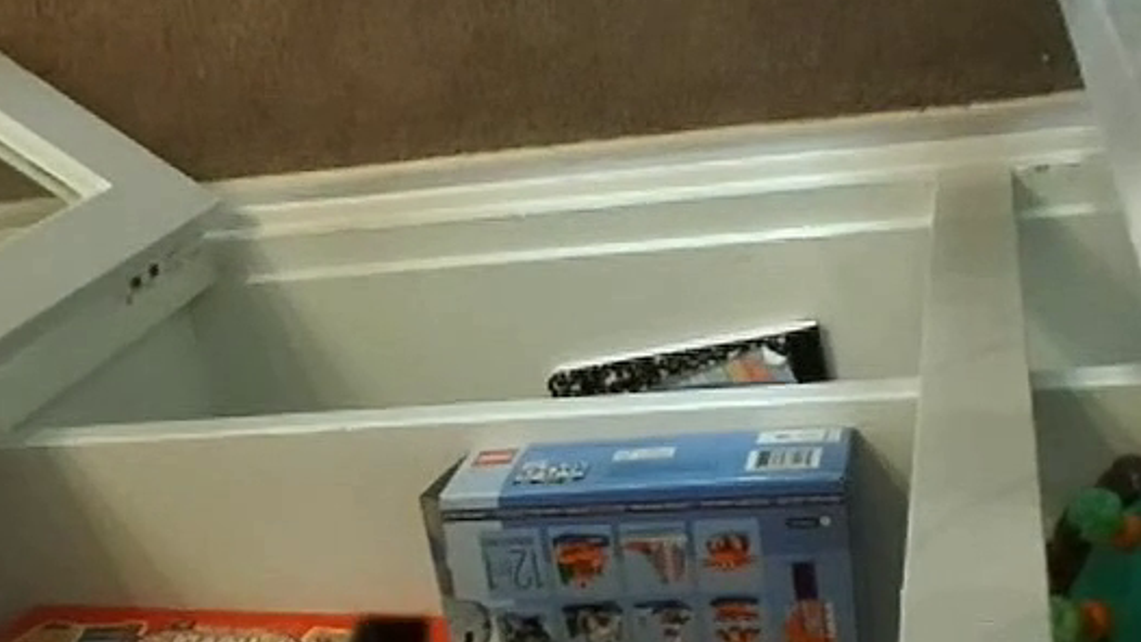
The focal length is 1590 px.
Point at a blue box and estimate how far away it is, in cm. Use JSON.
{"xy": [643, 560], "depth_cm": 74.0}
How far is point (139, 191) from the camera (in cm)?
106.7
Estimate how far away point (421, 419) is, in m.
0.816
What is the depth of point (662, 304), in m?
1.072
